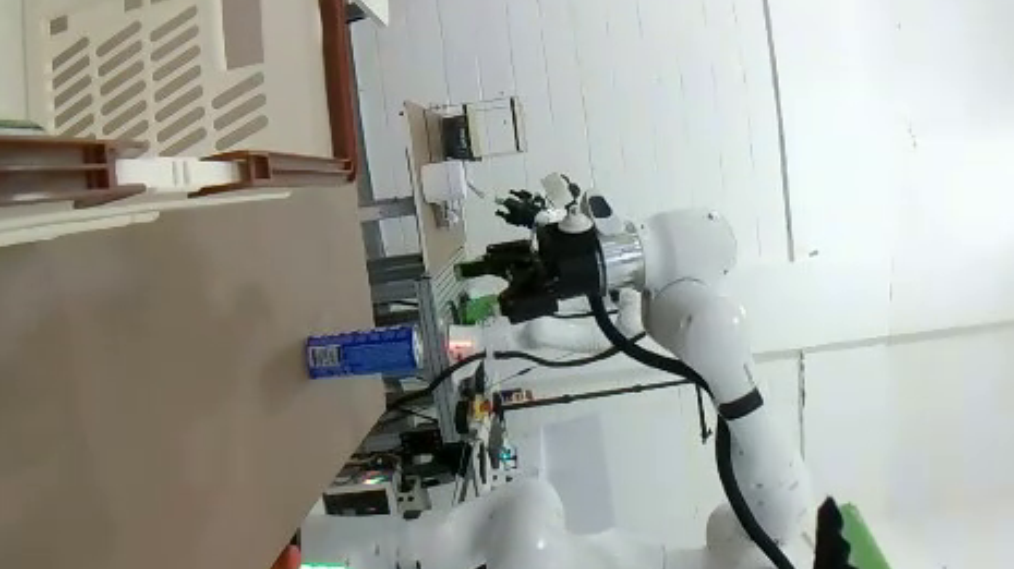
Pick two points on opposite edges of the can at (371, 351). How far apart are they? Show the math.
Physical size ≈ 13.4 cm
Opposite edges: (305, 355), (419, 349)
Apparent size = √((419 − 305)² + (355 − 349)²) = 114 px
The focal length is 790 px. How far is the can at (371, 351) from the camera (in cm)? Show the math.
Depth = focal length × physical size ÷ apparent size = 790 × 13.4 ÷ 114 = 92.9 cm
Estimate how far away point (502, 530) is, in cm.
104.5
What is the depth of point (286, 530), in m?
0.755
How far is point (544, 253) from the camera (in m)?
0.925
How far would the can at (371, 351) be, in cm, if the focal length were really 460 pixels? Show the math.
Depth = focal length × physical size ÷ apparent size = 460 × 13.4 ÷ 114 = 54.1 cm
